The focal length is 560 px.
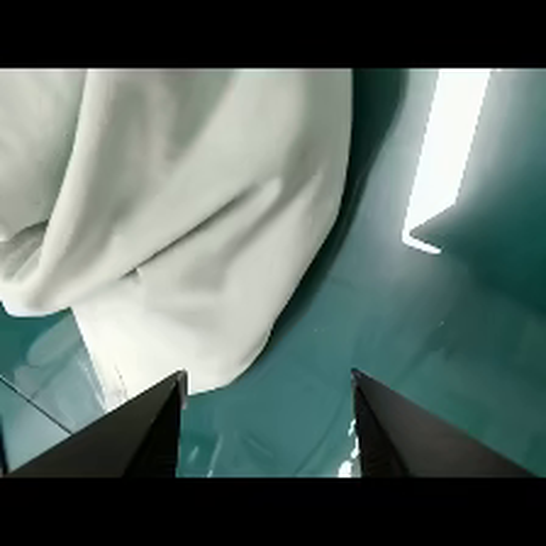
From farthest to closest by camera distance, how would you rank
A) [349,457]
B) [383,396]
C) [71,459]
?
[349,457] → [383,396] → [71,459]

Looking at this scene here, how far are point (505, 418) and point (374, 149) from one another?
0.101m

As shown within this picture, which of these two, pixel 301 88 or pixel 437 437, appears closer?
pixel 437 437

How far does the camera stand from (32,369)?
0.417 m

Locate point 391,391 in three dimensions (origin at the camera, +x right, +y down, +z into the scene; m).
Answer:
(0.042, 0.024, 0.153)

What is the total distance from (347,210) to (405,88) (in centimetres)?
4.5

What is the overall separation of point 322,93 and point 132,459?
0.123 meters

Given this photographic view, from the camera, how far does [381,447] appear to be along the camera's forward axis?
0.487ft

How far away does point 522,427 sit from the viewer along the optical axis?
18.8cm

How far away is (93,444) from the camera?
4.52 inches

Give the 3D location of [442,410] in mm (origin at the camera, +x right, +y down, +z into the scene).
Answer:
(75, 39, 204)

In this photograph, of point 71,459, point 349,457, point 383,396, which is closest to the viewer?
point 71,459

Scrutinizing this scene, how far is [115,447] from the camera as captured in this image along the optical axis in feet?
0.376

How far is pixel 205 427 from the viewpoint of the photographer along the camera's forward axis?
301 mm

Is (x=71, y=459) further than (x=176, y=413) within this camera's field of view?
No

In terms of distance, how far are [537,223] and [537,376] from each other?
5.0cm

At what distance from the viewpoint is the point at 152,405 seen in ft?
0.453

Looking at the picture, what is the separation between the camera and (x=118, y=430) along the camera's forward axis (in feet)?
0.402

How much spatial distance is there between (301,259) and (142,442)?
0.103 m

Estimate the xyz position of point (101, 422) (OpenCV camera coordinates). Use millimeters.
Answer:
(-31, 27, 126)

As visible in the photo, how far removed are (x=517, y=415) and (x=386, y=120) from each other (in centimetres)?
10.7

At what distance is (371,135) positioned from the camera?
0.186m

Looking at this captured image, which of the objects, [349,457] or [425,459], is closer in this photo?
[425,459]
